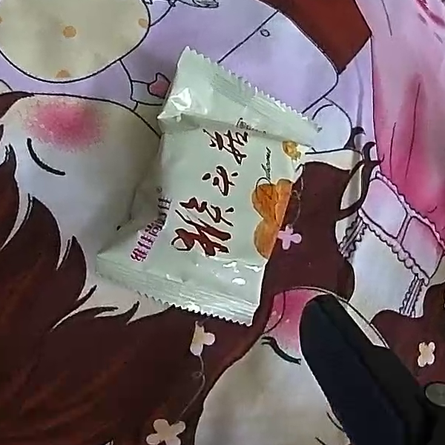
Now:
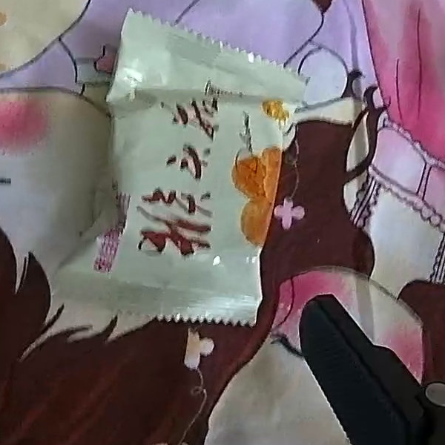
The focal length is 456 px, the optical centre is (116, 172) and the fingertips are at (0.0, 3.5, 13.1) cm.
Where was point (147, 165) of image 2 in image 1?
[187, 177]
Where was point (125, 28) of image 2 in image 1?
[181, 61]
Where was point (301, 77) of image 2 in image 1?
[314, 126]
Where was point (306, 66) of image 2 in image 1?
[319, 117]
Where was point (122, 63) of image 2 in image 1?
[173, 90]
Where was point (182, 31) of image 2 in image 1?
[226, 73]
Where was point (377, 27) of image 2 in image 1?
[381, 93]
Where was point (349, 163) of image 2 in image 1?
[343, 204]
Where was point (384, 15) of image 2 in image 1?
[389, 84]
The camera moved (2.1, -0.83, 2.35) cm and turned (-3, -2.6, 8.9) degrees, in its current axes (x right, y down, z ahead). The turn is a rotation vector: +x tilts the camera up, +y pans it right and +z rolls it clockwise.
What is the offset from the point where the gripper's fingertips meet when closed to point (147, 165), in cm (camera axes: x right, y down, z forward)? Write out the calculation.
In image 1: (187, 177)
Lens distortion: small
Without the rotation = (187, 177) rotated by (3, 2.6, -8.9) degrees = (206, 140)
Shift in x = 206 - 147 = 59 px
Pixels from centre = 206 - 116 = 90 px
Depth = (focal length * move right - pixels from centre * move ahead) / shift = (456 * 2.1 - 90 * 2.35) / 59 = (957.6 - 211.5) / 59 = 746.1 / 59 = 12.6 cm
Right of the camera = (x - centre x) * depth / focal length = (147 - 116) * 12.6 / 456 = 0.9 cm
Down from the camera = (y - centre y) * depth / focal length = (165 - 172) * 12.6 / 456 = -0.2 cm
Offset = (right, down, depth) - fingertips = (0.9, -0.2, 12.6) - (0.0, 3.5, 13.1) = (0.9, -3.7, -0.5) cm
Between the fingers? no
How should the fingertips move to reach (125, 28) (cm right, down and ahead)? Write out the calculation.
In image 1: (181, 61)
Lens distortion: small
Without the rotation = (181, 61) rotated by (3, 2.6, -8.9) degrees = (183, 24)
Shift in x = 183 - 125 = 58 px
Pixels from centre = 183 - 116 = 67 px
Depth = (focal length * move right - pixels from centre * move ahead) / shift = (456 * 2.1 - 67 * 2.35) / 58 = (957.6 - 157.45) / 58 = 800.15 / 58 = 13.8 cm
Right of the camera = (x - centre x) * depth / focal length = (125 - 116) * 13.8 / 456 = 0.3 cm
Down from the camera = (y - centre y) * depth / focal length = (28 - 172) * 13.8 / 456 = -4.4 cm
Offset = (right, down, depth) - fingertips = (0.3, -4.4, 13.8) - (0.0, 3.5, 13.1) = (0.3, -7.9, 0.7) cm
Between the fingers? no
